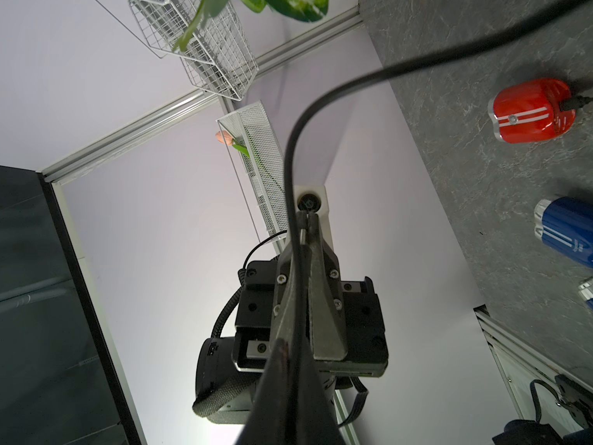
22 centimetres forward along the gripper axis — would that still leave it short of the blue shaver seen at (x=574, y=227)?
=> no
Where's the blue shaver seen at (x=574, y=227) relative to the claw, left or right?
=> Right, no doubt.
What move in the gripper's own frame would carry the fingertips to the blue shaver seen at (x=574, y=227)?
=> Go 27.3 centimetres to the right, 4.1 centimetres down and 15.4 centimetres forward.
